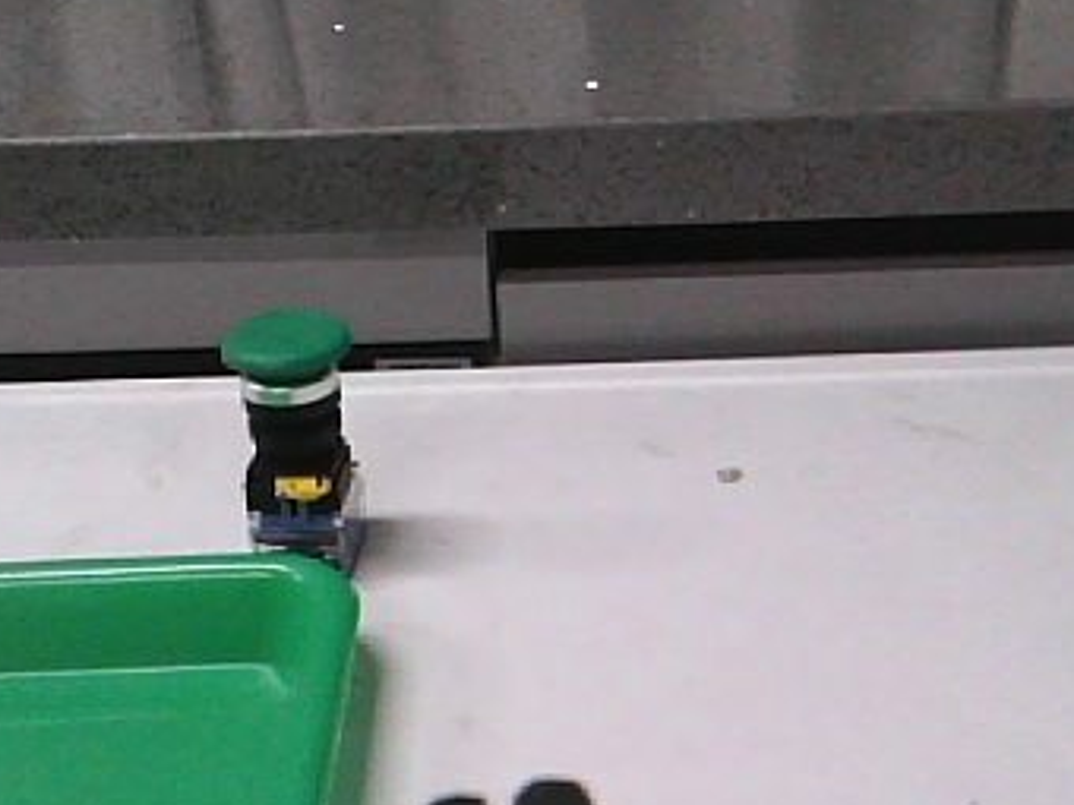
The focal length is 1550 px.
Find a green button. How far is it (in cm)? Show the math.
Location: (285, 345)
Edges: (222, 347), (349, 347)
Span in the image = 349 − 222 = 127 px
Real span ≈ 3.7 cm
Depth = focal length × real span / span in the image = 1550 × 3.7 / 127 = 45.2 cm
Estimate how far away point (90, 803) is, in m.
0.39
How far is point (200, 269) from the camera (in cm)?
60.5
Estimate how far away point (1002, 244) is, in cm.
59.3
